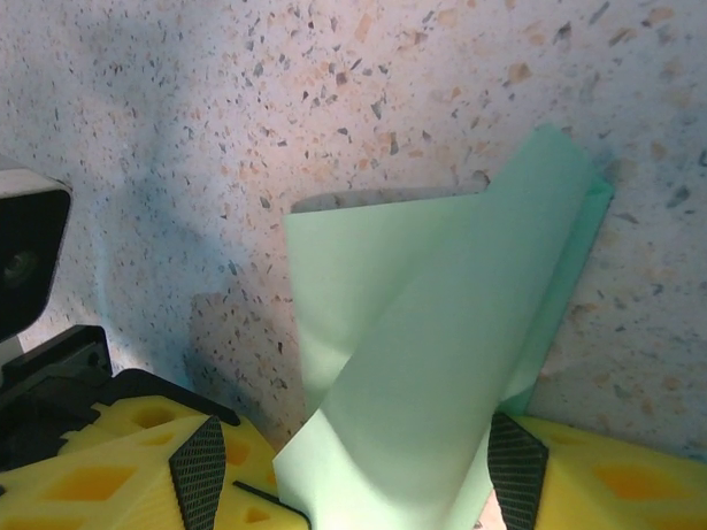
Input: What's the depth of pixel (224,513) in this frame, in m? Digits only.
Output: 0.105
Input: nearer the camera? pixel (638,425) or pixel (135,66)
Output: pixel (638,425)
Input: Out of pixel (233,425) and pixel (478,105), which is closer in?
Output: pixel (478,105)
Input: How far is pixel (493,206) from me, looking through this camera, in m? Digits only.
Output: 0.080
Input: Quick one: depth of pixel (656,173), in m? Digits only.
Output: 0.069
